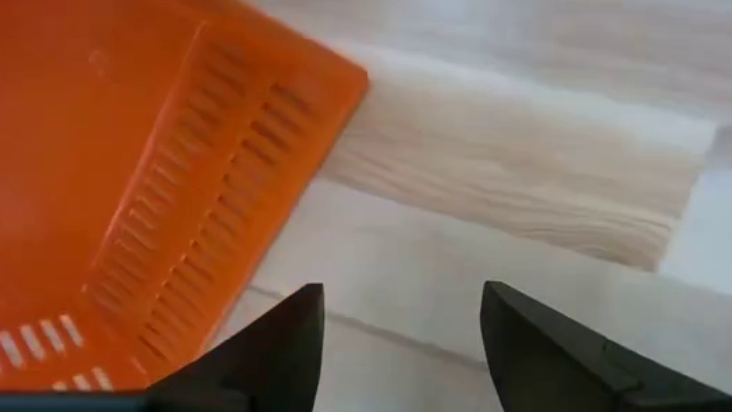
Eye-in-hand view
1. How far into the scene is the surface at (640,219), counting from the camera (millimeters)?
about 135 millimeters
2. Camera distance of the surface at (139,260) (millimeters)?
about 179 millimeters
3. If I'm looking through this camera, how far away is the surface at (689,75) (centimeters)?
about 12.6 centimeters
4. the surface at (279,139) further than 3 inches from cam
yes
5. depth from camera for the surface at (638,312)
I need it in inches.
about 5.5 inches
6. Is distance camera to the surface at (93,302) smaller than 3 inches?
no
